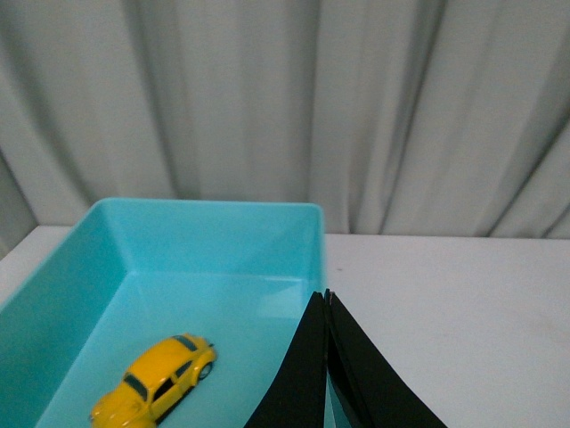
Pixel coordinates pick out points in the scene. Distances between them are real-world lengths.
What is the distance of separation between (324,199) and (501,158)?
0.207 metres

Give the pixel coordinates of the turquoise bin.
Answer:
(204, 214)

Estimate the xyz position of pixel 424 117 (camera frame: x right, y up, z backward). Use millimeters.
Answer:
(147, 107, -374)

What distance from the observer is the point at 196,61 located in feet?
1.141

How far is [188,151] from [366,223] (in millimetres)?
250

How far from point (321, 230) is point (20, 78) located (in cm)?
35.7

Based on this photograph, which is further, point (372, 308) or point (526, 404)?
point (372, 308)

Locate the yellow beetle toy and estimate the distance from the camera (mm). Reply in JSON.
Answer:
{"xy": [154, 382], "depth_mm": 266}

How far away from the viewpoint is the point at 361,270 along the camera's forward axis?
17.40 inches

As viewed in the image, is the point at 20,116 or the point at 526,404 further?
the point at 20,116

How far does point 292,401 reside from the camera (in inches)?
2.43

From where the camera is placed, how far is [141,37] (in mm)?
349

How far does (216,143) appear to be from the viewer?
15.83 inches

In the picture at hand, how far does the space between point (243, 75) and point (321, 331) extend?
32.8 centimetres

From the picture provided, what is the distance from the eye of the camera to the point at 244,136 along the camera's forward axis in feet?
1.304

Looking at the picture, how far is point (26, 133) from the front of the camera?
0.405 metres

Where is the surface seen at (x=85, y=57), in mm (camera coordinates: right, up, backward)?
(-198, 160, -350)

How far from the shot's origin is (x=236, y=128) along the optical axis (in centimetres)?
39.1
